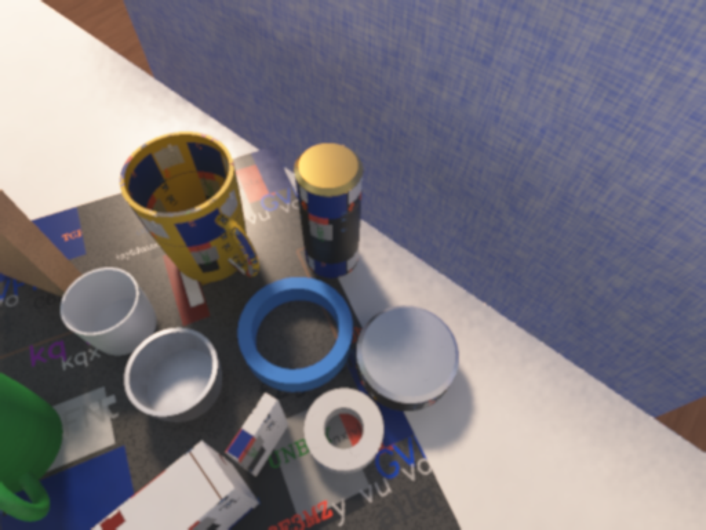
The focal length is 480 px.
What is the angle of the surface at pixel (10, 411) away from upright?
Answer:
About 0°
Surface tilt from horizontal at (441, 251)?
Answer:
About 90°
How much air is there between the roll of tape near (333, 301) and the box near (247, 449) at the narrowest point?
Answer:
About 2 cm
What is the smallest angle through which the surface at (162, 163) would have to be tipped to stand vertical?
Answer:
About 2°
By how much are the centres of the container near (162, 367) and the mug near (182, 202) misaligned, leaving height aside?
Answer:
About 14 cm
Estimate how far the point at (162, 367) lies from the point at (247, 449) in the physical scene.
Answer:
About 14 cm
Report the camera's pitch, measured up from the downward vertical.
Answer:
About 31°
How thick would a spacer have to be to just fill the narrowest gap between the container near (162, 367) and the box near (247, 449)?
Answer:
About 5 cm
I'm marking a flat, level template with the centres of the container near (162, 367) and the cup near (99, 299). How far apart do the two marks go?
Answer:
About 8 cm
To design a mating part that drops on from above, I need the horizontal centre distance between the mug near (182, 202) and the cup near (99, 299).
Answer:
About 11 cm
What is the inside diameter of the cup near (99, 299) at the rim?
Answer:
About 6 cm
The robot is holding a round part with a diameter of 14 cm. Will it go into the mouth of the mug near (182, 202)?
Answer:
No
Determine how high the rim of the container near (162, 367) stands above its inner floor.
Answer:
About 3 cm
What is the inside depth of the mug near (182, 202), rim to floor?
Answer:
About 11 cm
